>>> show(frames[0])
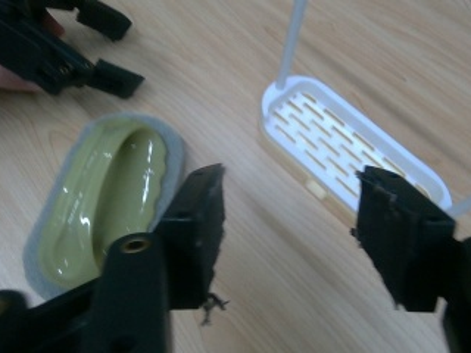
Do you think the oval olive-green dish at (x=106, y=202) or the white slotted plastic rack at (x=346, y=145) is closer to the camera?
The oval olive-green dish, it seems.

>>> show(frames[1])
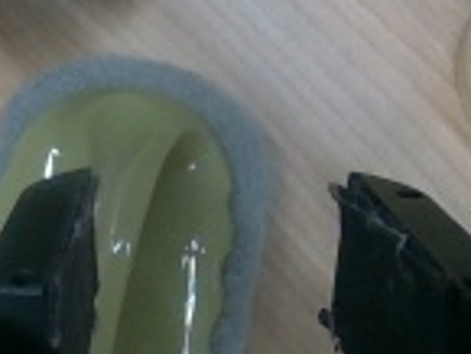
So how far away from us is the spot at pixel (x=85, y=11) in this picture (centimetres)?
21.8 centimetres, roughly.

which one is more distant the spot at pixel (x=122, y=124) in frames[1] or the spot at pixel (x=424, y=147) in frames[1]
Probably the spot at pixel (x=424, y=147) in frames[1].

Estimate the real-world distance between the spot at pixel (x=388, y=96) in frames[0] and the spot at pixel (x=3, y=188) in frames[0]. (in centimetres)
About 32.7 centimetres apart.

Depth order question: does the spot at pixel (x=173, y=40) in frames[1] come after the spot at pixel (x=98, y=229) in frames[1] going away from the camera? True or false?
true

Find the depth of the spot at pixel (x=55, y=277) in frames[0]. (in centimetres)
The spot at pixel (x=55, y=277) in frames[0] sits about 17.8 centimetres away.

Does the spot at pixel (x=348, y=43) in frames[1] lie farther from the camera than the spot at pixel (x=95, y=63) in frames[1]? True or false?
true

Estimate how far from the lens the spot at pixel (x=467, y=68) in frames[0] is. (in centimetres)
Approximately 31.9 centimetres.

